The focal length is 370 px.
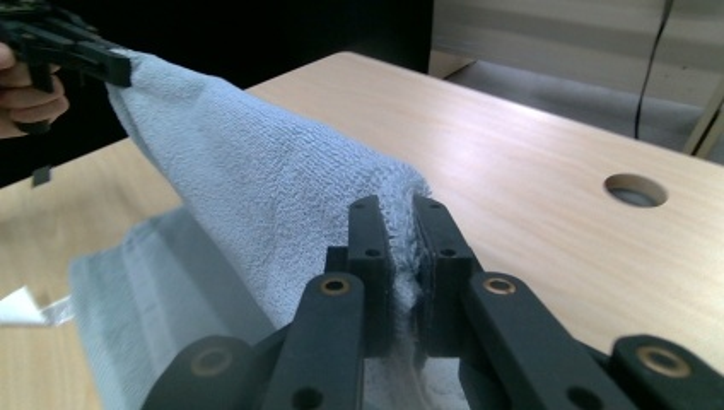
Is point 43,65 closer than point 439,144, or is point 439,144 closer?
point 43,65

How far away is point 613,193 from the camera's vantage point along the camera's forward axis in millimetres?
343

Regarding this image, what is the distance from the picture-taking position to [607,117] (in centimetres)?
156.5

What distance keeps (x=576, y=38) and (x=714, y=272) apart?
1.33 metres

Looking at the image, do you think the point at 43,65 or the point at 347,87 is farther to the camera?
the point at 347,87

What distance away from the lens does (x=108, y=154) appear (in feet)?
1.70

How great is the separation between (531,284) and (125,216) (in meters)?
0.41

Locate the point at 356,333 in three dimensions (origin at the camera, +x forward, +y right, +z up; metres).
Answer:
(0.055, -0.001, -0.019)

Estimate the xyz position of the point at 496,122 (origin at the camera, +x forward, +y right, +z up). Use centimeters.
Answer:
(45.8, 16.7, 10.2)

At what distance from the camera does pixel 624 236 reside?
304 millimetres

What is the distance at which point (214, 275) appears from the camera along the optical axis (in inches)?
12.71

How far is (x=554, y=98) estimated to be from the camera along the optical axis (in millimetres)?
1741

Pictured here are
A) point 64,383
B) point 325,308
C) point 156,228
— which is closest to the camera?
point 325,308

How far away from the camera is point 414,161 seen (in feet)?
1.37

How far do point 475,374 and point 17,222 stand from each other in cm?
54.4

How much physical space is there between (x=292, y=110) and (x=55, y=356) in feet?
1.29

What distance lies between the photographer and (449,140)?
43.7 centimetres

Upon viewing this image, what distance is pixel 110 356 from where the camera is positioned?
10.98 inches

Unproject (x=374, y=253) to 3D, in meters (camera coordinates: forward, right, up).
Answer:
(0.078, 0.003, -0.010)

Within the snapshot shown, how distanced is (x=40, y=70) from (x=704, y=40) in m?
1.53

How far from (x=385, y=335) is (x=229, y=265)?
0.922 feet

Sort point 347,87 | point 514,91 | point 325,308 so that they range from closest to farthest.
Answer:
point 325,308 < point 347,87 < point 514,91
